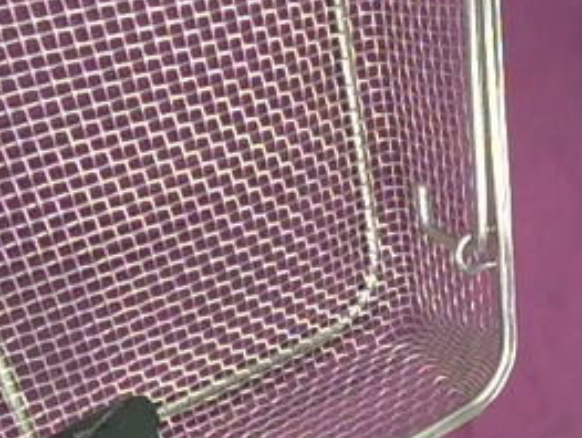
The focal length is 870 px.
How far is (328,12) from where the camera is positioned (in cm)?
33.0

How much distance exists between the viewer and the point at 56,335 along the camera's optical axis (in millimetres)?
307

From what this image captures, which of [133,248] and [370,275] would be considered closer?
[133,248]

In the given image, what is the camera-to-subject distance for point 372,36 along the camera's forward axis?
1.105 feet

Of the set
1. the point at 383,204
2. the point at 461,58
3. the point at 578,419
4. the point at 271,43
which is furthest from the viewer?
the point at 578,419

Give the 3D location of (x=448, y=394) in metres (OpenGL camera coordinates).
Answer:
(0.062, -0.069, -0.336)

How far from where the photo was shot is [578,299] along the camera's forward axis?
0.45 meters

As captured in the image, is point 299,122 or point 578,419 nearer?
point 299,122

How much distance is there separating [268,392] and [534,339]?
16.2 centimetres

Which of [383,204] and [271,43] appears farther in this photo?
[383,204]

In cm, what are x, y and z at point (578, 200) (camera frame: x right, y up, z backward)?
(14.6, 1.0, -43.0)

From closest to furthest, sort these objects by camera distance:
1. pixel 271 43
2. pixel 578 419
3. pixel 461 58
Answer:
pixel 461 58 → pixel 271 43 → pixel 578 419

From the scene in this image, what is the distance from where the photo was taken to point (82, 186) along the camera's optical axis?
298 millimetres

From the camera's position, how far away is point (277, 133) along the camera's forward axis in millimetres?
332

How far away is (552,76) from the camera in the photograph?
40.0cm

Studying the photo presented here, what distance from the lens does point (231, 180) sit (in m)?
0.32

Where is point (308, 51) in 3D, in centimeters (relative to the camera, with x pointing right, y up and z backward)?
(0.7, 6.0, -32.7)

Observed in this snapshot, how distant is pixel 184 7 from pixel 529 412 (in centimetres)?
28.1

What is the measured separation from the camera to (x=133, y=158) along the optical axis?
304mm

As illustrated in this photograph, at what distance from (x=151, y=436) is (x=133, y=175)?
0.17 metres

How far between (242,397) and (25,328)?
0.294 feet

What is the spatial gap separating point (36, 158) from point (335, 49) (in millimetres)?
114

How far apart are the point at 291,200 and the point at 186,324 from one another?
0.200ft
